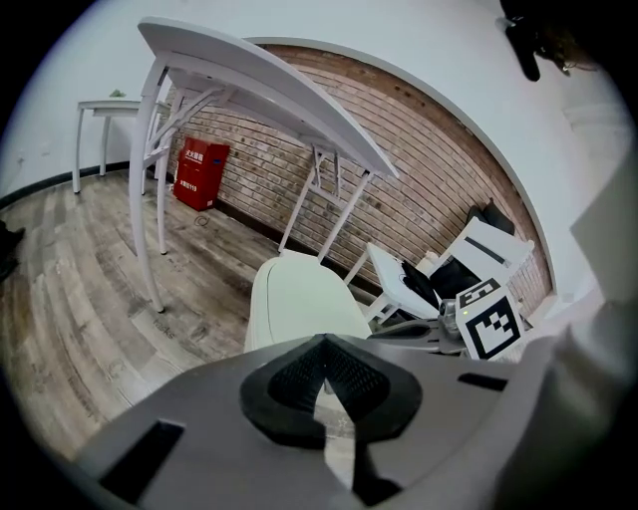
What's the camera depth reading for the point at x=227, y=152? (Unit: cm) No need to be exact. Return JSON.
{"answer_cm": 92}
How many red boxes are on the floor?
There is one red box on the floor.
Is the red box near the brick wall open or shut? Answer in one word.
Shut
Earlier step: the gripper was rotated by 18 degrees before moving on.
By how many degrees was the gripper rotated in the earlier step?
The gripper was rotated by 18 degrees.
How far is the point at x=201, y=182 from where the picture was taken? (Unit: cm) No need to be exact. Return JSON.
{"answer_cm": 87}
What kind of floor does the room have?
The floor has grey-brown wood-look planks.
